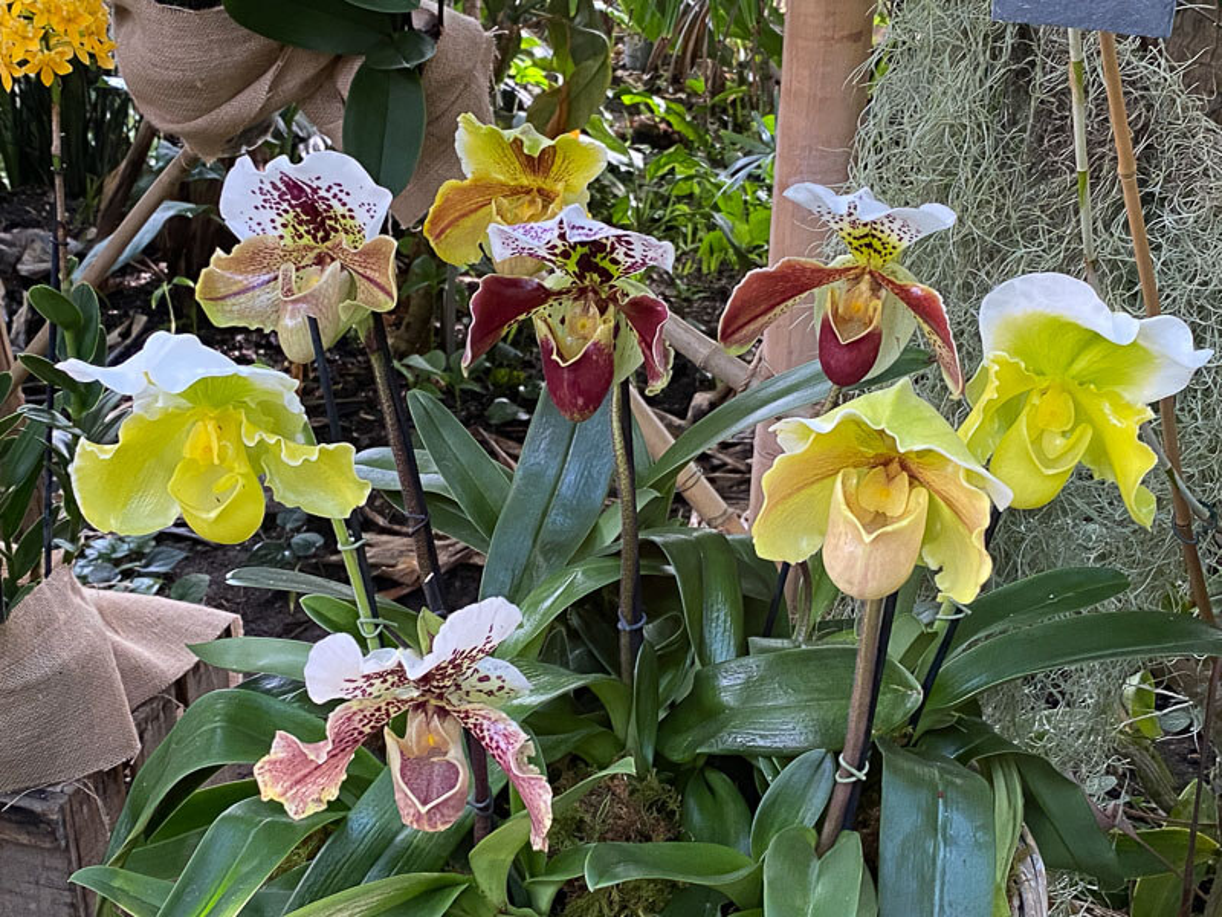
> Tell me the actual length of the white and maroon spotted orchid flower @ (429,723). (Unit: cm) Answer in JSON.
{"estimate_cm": 10.1}
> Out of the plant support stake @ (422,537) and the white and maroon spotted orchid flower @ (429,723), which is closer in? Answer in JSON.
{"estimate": "white and maroon spotted orchid flower"}
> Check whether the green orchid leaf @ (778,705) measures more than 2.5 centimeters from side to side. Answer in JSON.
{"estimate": true}
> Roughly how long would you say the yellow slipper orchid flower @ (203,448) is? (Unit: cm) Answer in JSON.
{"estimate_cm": 10.8}
